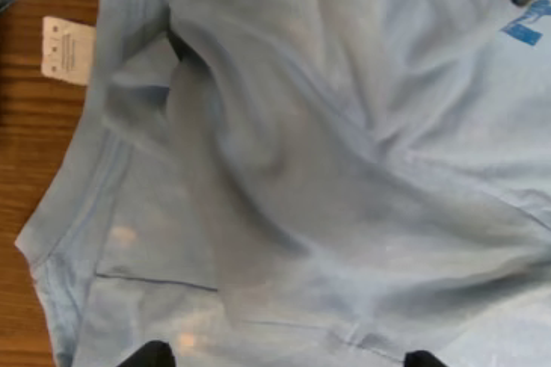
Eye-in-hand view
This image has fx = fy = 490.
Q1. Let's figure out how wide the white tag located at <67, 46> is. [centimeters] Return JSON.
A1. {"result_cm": 2.3}

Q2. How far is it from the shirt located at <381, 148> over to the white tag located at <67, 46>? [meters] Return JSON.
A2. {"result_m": 0.146}

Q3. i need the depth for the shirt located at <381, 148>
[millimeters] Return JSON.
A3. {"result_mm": 224}

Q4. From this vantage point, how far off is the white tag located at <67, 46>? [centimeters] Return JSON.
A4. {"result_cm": 21.4}

